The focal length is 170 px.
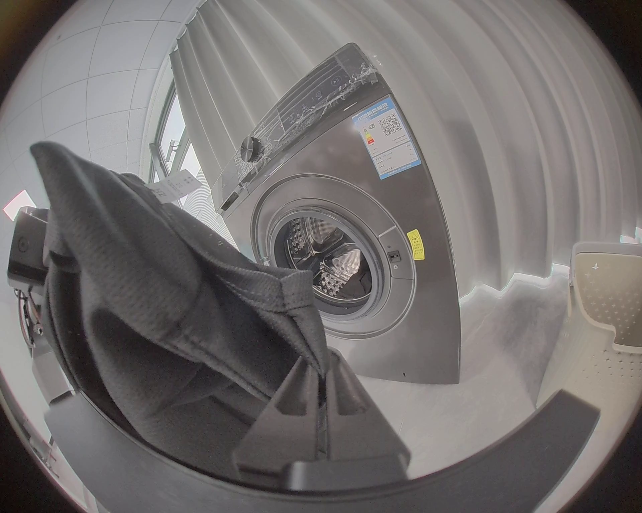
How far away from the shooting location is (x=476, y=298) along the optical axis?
1.937ft

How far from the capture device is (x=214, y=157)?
0.954 meters

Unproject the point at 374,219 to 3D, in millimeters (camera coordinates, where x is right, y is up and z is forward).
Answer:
(92, 64, 293)

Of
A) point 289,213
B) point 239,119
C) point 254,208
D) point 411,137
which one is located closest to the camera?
point 411,137

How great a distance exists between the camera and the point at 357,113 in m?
0.215

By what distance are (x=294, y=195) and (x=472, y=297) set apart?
0.831m

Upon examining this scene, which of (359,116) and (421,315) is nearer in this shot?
(359,116)

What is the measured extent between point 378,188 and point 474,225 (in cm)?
59.8

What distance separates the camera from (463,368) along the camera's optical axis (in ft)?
1.268

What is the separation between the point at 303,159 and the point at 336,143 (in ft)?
0.239

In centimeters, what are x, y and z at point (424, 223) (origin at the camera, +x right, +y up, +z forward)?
(16.1, 5.1, 24.5)

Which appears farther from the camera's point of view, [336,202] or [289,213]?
[289,213]

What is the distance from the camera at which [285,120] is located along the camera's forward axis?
0.884ft

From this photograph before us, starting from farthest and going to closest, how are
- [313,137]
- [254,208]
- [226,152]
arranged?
[226,152]
[254,208]
[313,137]

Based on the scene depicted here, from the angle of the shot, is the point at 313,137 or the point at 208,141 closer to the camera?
the point at 313,137

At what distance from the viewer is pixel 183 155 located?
1.556 m

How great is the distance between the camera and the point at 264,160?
33.3 cm

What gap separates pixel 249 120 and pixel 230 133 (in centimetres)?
15.9

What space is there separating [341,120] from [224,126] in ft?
3.372

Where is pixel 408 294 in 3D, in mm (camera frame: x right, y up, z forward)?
(172, -75, 318)

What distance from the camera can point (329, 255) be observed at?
78.3 centimetres

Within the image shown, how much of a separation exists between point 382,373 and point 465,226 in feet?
2.035

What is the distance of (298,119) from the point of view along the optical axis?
253 millimetres
